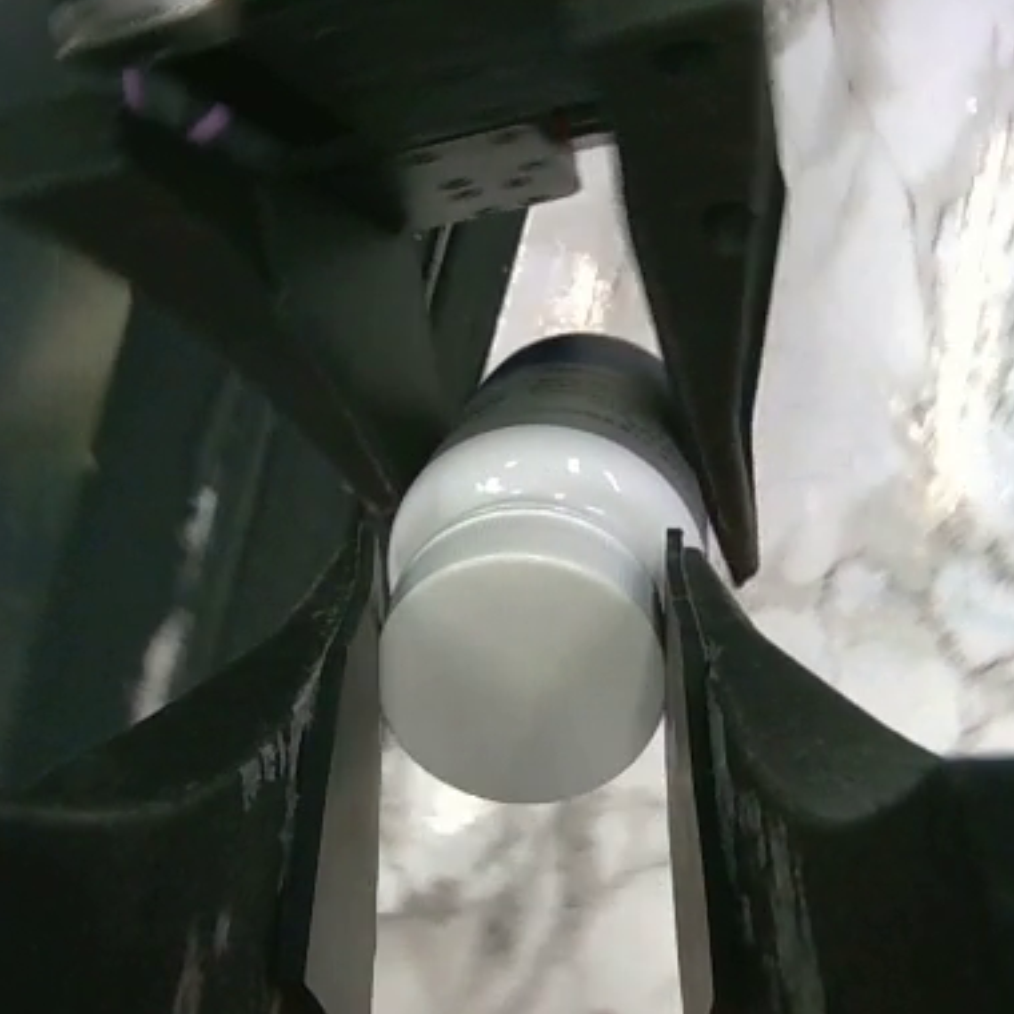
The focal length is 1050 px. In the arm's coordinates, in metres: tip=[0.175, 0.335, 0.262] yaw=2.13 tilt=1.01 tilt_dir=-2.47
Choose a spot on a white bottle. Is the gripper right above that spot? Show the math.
White bottle: at (527, 551)
Spot straight below the gripper: (535, 576)
Gap right in the image ≈ 0.003 m
Gap up in the image ≈ 0.003 m
Image right, in the arm's axes = (cos(yaw), sin(yaw)) = (cos(2.13), sin(2.13)) = (-0.531, 0.848)
Image up, in the arm's axes = (-sin(yaw), cos(yaw)) = (-0.848, -0.531)
Move = gap right * image right + gap up * image up = 0.003 * (-0.531, 0.848) + 0.003 * (-0.848, -0.531) = (-0.004, 0.001) m
New position = tip + move = (0.175, 0.335) + (-0.004, 0.001) = (0.171, 0.336) m
Distance to move = sqrt((-0.004)^2 + 0.001^2) = 0.004 m
Lined up (within 0.02 m)? 0.004 < 0.02, so yes
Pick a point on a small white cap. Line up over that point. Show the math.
Small white cap: at (521, 639)
Spot straight below the gripper: (535, 576)
Gap right in the image ≈ 0.002 m
Gap up in the image ≈ -0.008 m
Image right, in the arm's axes = (cos(yaw), sin(yaw)) = (cos(2.13), sin(2.13)) = (-0.531, 0.848)
Image up, in the arm's axes = (-sin(yaw), cos(yaw)) = (-0.848, -0.531)
Move = gap right * image right + gap up * image up = 0.002 * (-0.531, 0.848) + (-0.008) * (-0.848, -0.531) = (0.006, 0.006) m
New position = tip + move = (0.175, 0.335) + (0.006, 0.006) = (0.181, 0.341) m
Distance to move = sqrt(0.006^2 + 0.006^2) = 0.008 m
Already lined up (within 0.02 m)? 0.008 < 0.02, so yes
